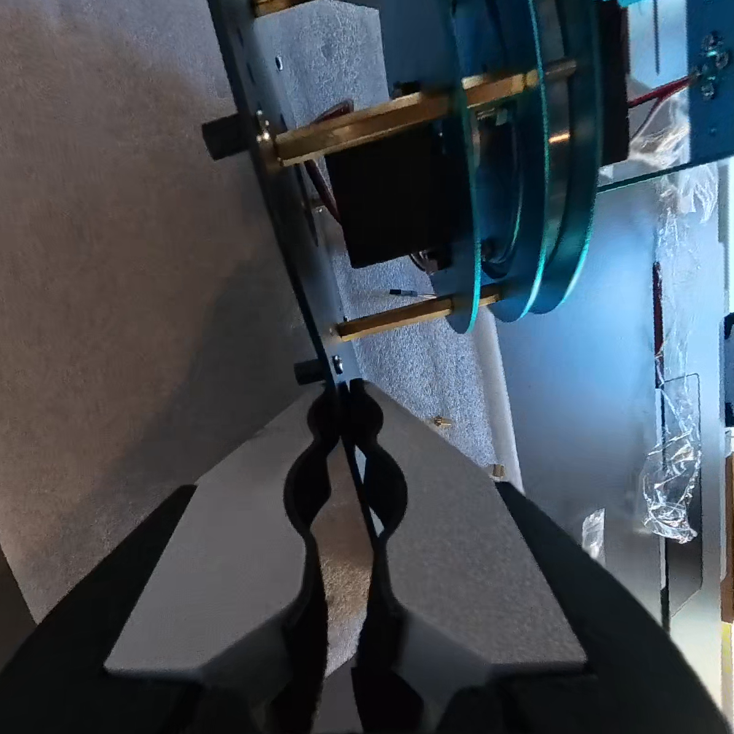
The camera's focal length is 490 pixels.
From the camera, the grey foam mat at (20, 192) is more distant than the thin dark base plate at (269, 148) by 64 millimeters.
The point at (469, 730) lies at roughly 52 millimeters from the camera.
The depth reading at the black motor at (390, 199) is 137 millimeters.
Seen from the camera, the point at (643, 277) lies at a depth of 484 millimeters.
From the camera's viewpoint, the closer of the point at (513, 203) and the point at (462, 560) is the point at (462, 560).
